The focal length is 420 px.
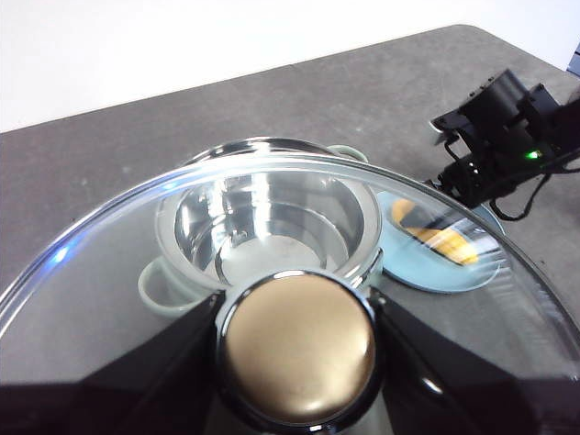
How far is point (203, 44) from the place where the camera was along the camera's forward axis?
812 millimetres

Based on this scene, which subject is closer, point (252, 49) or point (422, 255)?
point (422, 255)

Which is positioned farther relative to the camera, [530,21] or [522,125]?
[530,21]

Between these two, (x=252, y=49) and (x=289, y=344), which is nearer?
(x=289, y=344)

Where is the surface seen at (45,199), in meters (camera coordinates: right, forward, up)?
(-0.365, 0.631, 0.027)

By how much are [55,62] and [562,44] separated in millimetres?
1536

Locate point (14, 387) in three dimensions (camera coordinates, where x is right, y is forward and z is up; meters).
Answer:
(-0.037, 0.057, -0.023)

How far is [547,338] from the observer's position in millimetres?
162

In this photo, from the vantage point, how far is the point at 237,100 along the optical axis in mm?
826

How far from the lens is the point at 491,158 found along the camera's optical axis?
470 millimetres

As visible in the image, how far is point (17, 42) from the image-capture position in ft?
2.134

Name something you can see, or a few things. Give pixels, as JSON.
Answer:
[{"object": "glass lid", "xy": [107, 283]}]

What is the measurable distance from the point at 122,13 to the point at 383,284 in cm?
60.5

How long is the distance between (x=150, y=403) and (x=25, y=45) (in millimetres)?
760

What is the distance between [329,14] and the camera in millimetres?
904

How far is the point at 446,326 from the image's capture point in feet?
1.619

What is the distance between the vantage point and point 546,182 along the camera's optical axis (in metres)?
0.665

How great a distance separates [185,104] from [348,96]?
1.054 ft
